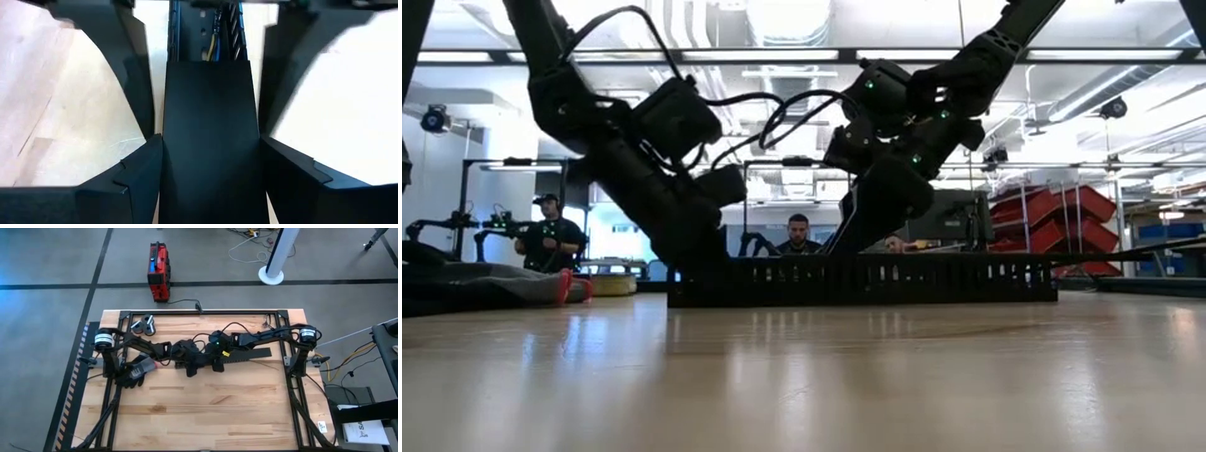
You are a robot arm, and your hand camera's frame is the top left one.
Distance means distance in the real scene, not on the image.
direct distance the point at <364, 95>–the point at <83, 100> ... 24.1 cm.
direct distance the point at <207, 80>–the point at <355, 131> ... 13.7 cm.
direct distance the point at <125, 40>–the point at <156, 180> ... 6.3 cm.
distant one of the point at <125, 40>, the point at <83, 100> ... The point at <83, 100>.
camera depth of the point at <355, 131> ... 16.3 cm.
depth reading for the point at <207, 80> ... 11.0 cm.
